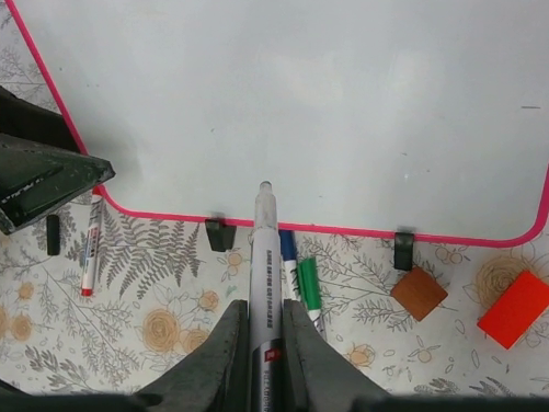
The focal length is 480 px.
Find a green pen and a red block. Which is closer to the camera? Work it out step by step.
Green pen: pixel (307, 266), depth ≈ 37.9 cm
Red block: pixel (517, 308), depth ≈ 31.9 cm
Compare the depths: 31.9 < 37.9
Answer: red block
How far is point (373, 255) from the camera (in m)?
0.371
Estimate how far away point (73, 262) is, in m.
0.481
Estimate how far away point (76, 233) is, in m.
0.483
